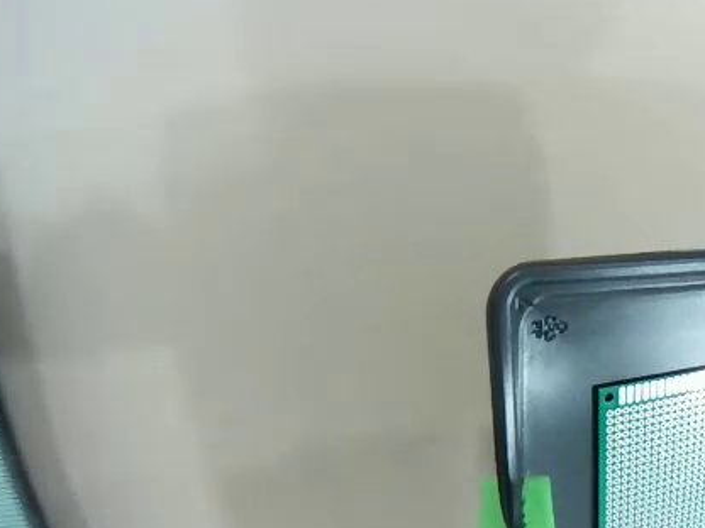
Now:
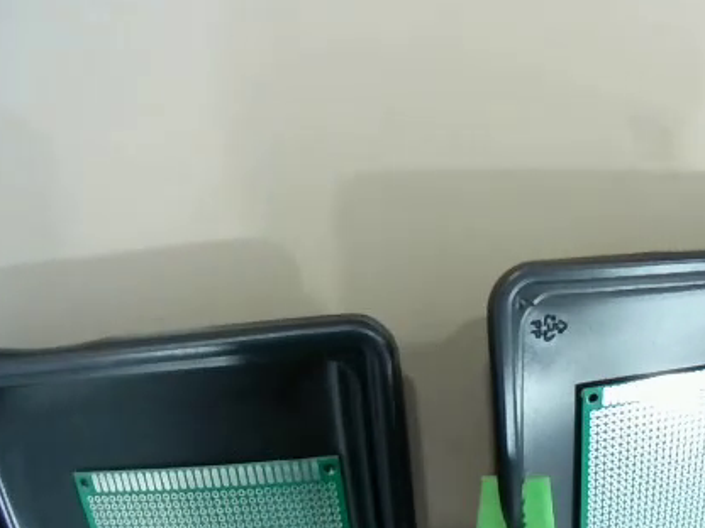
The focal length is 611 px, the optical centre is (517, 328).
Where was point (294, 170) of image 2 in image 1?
out of view
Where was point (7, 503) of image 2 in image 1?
out of view
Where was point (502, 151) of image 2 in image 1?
[61, 99]
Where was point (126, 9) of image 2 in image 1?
out of view
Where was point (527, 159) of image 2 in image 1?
[77, 101]
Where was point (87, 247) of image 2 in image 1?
out of view
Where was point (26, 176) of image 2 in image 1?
out of view
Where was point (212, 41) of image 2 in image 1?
out of view
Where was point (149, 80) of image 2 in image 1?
out of view
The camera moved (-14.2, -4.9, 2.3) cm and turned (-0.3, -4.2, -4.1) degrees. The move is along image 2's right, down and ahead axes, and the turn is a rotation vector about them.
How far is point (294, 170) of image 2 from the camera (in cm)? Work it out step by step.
Match in image 1: out of view, so can't triangulate
Depth ≈ 14.0 cm
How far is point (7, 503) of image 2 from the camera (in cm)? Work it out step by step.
Match in image 1: out of view, so can't triangulate
Depth ≈ 13.0 cm
